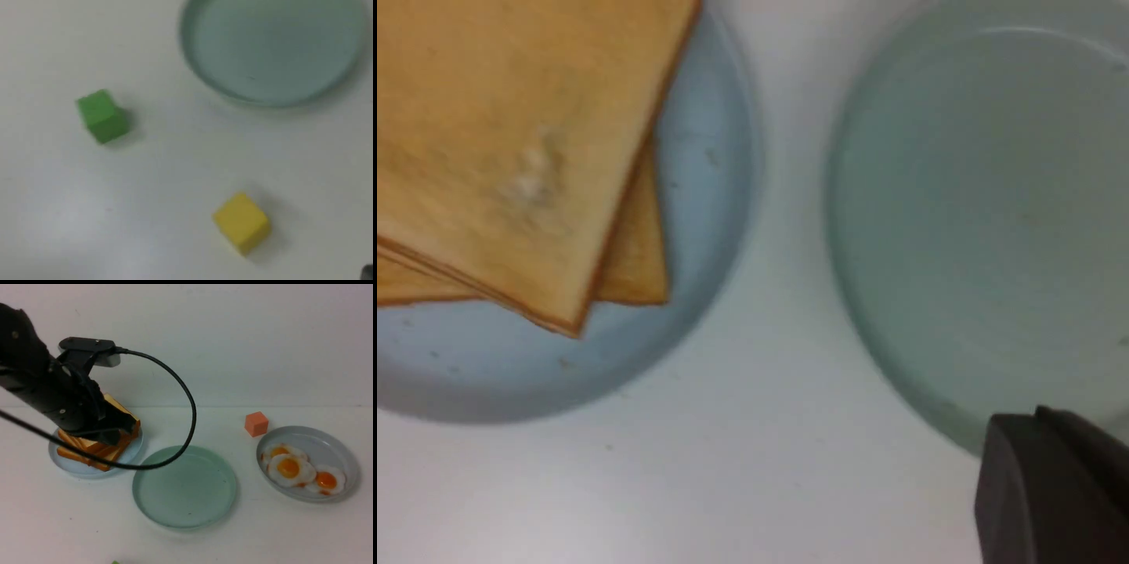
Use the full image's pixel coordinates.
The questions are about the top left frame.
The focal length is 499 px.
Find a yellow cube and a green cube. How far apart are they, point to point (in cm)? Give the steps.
Yellow cube: pixel (240, 222), depth ≈ 42.2 cm
Green cube: pixel (101, 116), depth ≈ 49.1 cm
Difference across the image ≈ 16.4 cm
Depth difference = 49.1 - 42.2 = 6.9 cm
Straight-line distance = √(difference across the image² + depth difference²) = √(16.4² + 6.9²) = 17.8 cm
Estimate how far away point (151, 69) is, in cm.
54.9
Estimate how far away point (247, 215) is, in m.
0.424
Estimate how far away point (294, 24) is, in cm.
53.4
